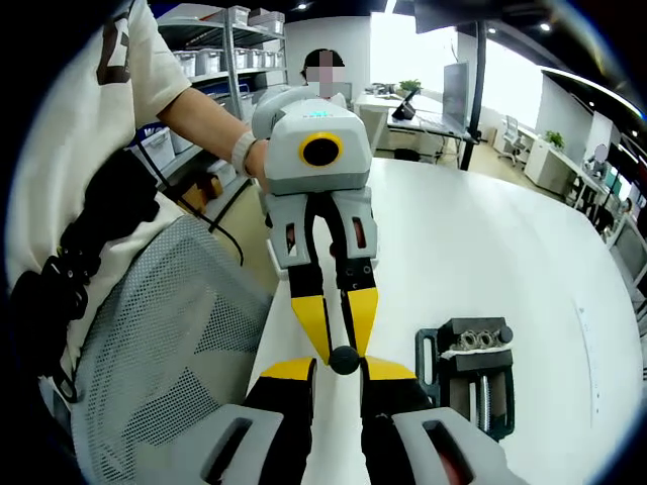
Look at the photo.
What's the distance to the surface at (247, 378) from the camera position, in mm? Maybe 252 mm.
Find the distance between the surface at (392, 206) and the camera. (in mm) 411 mm.
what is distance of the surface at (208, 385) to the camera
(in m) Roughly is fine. I'd say 0.20 m.
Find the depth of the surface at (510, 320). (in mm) Its depth is about 230 mm.
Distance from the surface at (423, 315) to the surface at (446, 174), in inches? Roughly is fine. Roughly 18 in in a straight line.
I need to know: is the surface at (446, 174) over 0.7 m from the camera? nope
